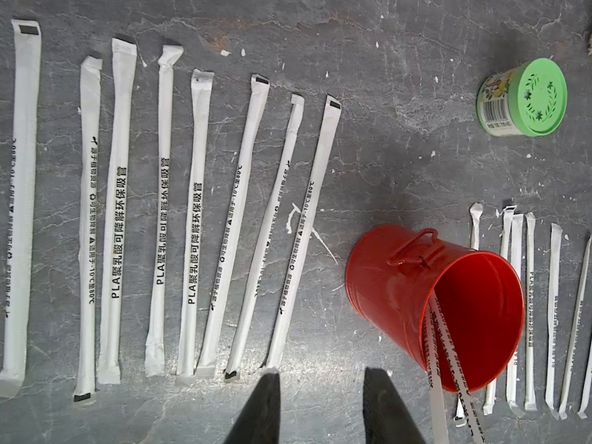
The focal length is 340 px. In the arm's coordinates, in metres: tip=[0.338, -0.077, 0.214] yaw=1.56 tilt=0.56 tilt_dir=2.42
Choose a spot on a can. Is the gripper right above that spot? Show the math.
Can: at (522, 100)
Where the gripper would land: (232, 257)
Error right in the picture ≈ 0.257 m
Error up in the picture ≈ 0.128 m
Picture right, in the arm's axes = (cos(yaw), sin(yaw)) = (cos(1.56), sin(1.56)) = (0.011, 1.000)
Picture up, in the arm's axes = (-sin(yaw), cos(yaw)) = (-1.000, 0.011)
Move = error right * picture right + error up * picture up = 0.257 * (0.011, 1.000) + 0.128 * (-1.000, 0.011) = (-0.125, 0.258) m
Target = tip + move = (0.338, -0.077) + (-0.125, 0.258) = (0.213, 0.181) m
Length of the move = sqrt((-0.125)^2 + 0.258^2) = 0.287 m
Lined up (within 0.02 m)? 0.287 >= 0.02, so no
